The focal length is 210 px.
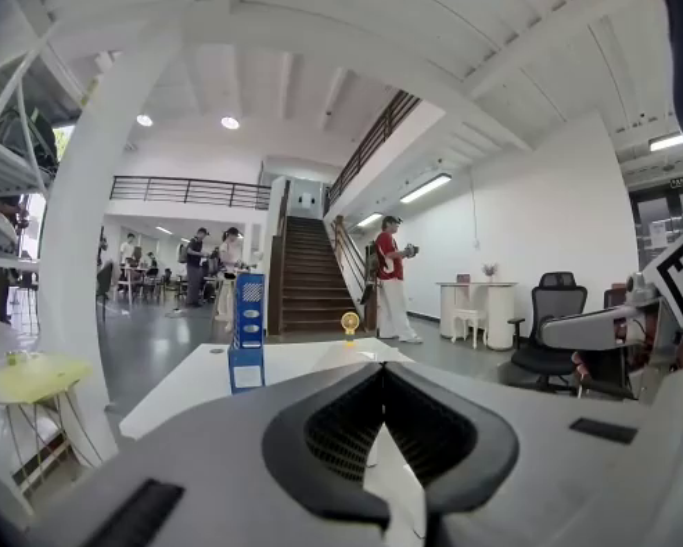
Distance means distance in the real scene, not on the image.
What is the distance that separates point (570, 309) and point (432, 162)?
2.655 meters

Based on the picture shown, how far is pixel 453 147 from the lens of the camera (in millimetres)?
2268

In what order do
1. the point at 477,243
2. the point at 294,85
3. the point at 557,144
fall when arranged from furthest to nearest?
the point at 294,85, the point at 477,243, the point at 557,144

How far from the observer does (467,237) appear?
2.730 m

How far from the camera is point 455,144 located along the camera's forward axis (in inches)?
86.82

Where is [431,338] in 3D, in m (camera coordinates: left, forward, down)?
(-1.162, 2.548, 0.887)

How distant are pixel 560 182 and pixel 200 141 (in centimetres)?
911.7

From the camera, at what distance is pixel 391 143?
8.295 ft

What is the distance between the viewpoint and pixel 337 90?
15.822ft

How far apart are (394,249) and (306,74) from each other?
5.885 metres

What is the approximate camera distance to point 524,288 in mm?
1880

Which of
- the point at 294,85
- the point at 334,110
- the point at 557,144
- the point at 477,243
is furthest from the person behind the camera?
the point at 334,110

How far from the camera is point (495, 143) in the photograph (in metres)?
1.951

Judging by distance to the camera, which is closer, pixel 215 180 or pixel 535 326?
pixel 535 326

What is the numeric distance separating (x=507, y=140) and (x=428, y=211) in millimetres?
1896

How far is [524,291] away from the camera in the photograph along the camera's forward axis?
188.1 centimetres

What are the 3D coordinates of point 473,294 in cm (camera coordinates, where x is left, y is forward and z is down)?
(-180.2, 253.0, 32.0)

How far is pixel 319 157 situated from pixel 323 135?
90.6 centimetres

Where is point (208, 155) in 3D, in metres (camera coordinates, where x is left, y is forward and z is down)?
(4.572, 5.974, -3.751)

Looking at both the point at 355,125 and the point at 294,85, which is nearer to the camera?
the point at 294,85

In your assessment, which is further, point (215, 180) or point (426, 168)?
point (215, 180)

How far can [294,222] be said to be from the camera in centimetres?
635.9

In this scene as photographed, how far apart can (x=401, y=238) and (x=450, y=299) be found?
236.0 centimetres
